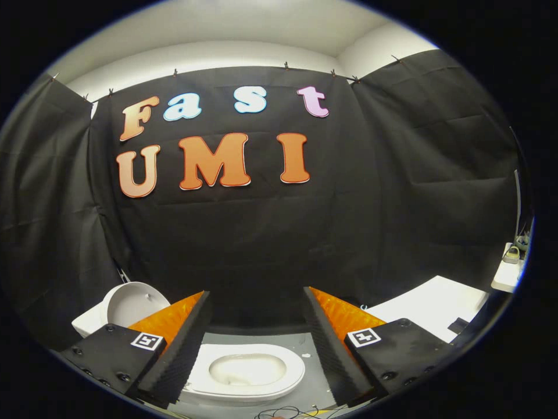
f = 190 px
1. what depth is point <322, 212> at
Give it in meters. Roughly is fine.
Roughly 1.08 m from the viewpoint.
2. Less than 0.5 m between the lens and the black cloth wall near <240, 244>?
Nope.
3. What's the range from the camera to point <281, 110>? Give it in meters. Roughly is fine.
The camera is 1.08 m from point <281, 110>.
